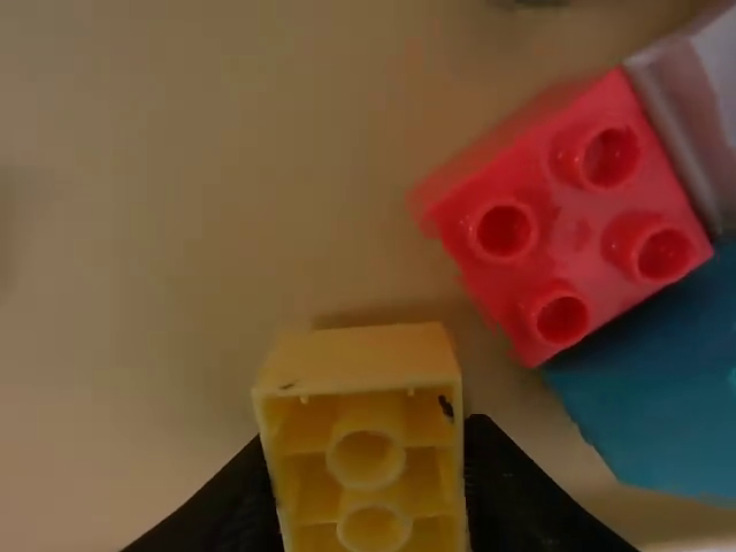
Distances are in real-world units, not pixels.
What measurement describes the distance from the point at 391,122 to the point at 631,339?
55mm

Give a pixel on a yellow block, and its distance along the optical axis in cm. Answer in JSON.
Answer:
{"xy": [369, 443], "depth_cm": 7.5}

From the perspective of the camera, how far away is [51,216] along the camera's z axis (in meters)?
0.083

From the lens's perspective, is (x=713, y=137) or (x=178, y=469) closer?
(x=713, y=137)

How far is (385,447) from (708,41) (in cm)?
7.6

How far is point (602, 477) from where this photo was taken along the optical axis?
0.338ft

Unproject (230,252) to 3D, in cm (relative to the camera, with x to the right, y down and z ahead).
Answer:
(-2.8, -0.5, 8.6)

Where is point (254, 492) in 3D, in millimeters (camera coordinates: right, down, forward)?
(-19, 32, 67)

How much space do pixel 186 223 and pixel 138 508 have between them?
7.3 centimetres

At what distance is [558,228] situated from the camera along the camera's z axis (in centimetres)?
6.3

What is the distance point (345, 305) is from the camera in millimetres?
89

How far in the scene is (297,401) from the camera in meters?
0.075

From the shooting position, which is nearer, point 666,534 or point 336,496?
point 336,496

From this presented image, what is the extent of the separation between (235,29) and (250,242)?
0.118 ft

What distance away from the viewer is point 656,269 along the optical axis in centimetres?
6.5

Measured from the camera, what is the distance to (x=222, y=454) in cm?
10.2

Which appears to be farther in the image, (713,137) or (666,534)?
(666,534)

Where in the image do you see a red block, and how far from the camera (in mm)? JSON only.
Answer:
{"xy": [574, 213], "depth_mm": 62}

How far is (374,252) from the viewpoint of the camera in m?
0.086
